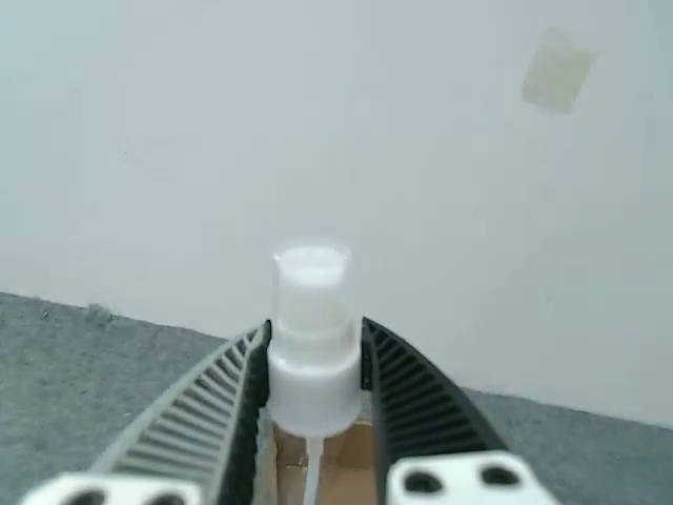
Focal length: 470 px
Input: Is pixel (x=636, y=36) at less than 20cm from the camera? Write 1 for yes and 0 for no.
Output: 0
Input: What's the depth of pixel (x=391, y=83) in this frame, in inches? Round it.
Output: I'd estimate 18in.
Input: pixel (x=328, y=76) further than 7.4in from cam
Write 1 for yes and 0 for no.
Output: 1
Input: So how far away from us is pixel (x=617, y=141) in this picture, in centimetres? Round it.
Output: About 48cm from the camera.
